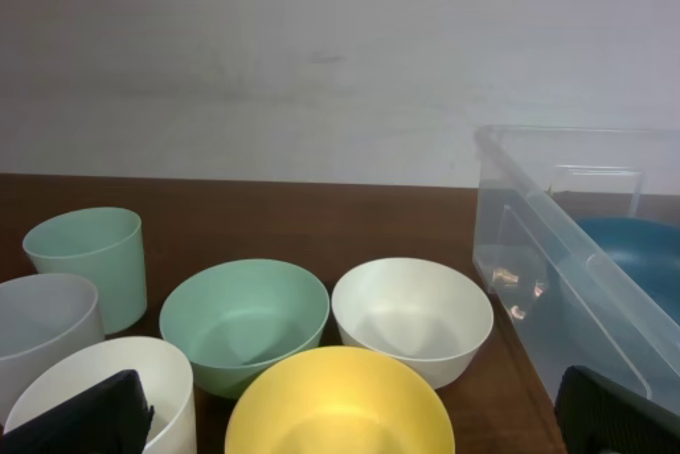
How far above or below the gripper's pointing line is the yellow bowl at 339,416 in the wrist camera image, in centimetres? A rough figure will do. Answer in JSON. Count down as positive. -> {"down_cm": 16}
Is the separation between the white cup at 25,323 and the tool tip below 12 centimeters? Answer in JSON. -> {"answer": false}
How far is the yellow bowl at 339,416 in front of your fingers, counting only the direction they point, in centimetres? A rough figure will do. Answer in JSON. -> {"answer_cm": 13}
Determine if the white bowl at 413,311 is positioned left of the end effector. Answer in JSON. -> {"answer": false}
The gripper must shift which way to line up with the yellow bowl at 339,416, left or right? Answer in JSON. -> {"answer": "left"}
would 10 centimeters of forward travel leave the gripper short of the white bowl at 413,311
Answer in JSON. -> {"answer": true}
